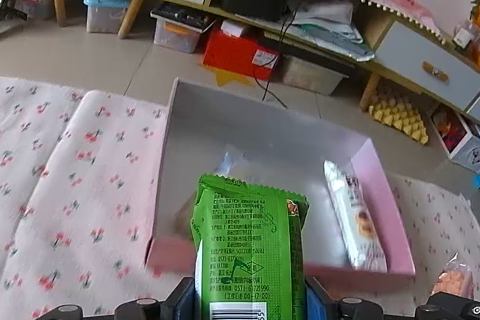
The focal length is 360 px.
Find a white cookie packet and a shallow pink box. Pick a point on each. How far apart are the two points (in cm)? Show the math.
White cookie packet: at (355, 220), depth ≈ 35.6 cm
Shallow pink box: at (383, 184), depth ≈ 39.1 cm
Offset in the image plane ≈ 6.1 cm
Depth offset = 39.1 − 35.6 = 3.5 cm
Distance = √(offset in the image plane² + depth offset²) = √(6.1² + 3.5²) = 7.0 cm
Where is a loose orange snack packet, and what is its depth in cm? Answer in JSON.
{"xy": [453, 280], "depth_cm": 21.9}
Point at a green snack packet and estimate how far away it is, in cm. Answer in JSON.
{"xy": [249, 261], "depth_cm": 12.4}
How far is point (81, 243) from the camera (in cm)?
26.2
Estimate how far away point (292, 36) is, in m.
0.982
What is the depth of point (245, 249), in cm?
12.5
